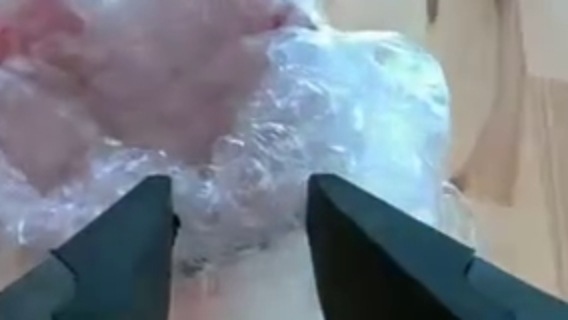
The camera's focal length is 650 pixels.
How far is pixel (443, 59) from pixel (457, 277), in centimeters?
25.1 centimeters
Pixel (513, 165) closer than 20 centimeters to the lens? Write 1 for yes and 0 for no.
0
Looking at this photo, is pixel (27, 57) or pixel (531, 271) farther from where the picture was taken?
pixel (531, 271)
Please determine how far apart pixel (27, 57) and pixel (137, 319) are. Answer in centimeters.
10.1 centimeters
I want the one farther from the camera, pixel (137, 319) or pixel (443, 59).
pixel (443, 59)
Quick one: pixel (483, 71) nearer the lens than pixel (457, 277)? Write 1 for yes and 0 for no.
0
